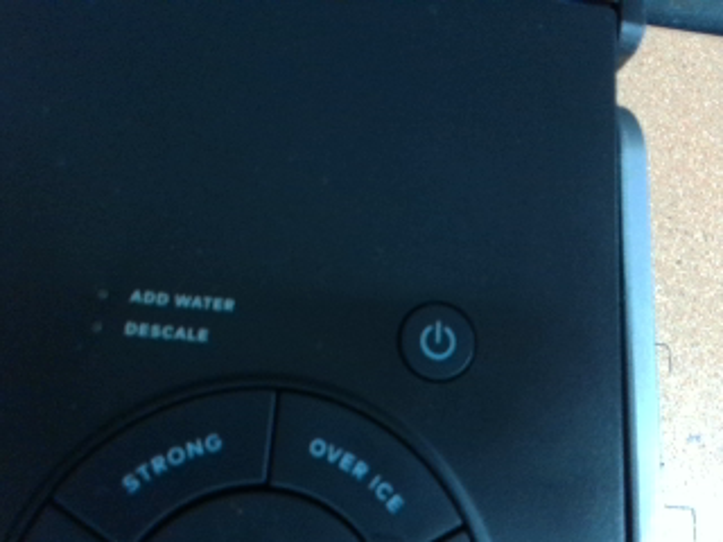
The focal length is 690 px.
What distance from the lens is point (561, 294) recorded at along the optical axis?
112 millimetres

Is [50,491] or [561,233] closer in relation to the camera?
[50,491]

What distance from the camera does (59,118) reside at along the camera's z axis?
106 millimetres

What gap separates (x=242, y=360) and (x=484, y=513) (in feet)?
0.136

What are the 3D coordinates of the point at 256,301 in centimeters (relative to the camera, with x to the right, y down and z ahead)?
(-1.7, 0.5, 10.3)

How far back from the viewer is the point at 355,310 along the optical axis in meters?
0.105

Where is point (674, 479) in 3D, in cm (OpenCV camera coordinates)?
(18.5, 12.9, 42.8)

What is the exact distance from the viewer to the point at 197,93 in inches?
4.34

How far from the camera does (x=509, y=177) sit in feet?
0.379

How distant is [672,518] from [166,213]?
0.413m

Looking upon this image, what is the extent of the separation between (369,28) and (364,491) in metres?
0.075

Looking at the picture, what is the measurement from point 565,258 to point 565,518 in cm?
4.0

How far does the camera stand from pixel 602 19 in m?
0.126

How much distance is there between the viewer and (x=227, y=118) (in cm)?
11.0

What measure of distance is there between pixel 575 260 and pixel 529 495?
0.124 feet

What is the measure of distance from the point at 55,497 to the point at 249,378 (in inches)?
1.16

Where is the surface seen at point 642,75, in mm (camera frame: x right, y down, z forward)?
(191, -138, 494)

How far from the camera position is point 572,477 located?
0.343ft

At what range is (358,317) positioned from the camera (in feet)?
0.345

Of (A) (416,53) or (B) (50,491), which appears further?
(A) (416,53)
